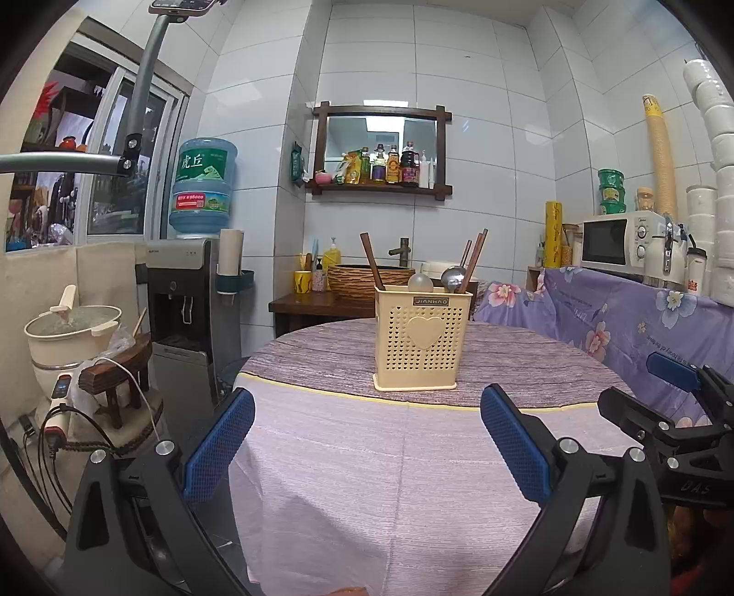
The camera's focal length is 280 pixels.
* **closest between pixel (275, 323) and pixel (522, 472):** Pixel (522, 472)
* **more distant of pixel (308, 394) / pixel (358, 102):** Pixel (358, 102)
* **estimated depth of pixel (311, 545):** 16.2 cm
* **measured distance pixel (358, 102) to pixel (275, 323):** 131.1 cm
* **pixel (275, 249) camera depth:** 110.8 cm
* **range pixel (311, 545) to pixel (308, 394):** 24.4 cm
